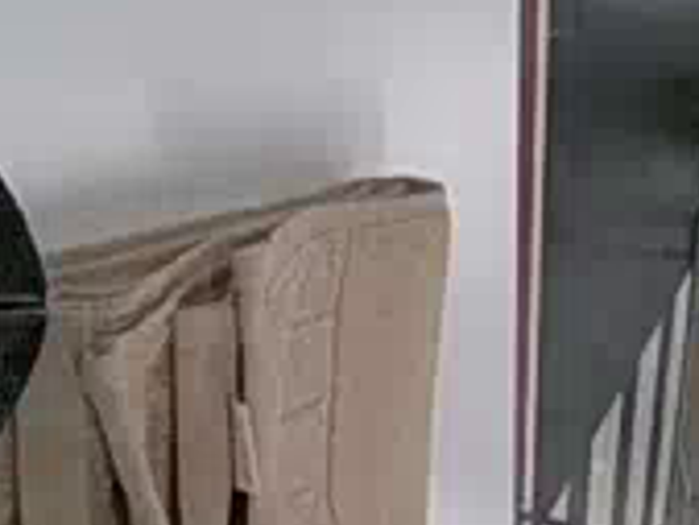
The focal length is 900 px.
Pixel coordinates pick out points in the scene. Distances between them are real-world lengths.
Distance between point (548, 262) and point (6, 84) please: 3.30 m.
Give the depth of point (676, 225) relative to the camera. 5.78 m.
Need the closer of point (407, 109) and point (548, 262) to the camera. Point (407, 109).
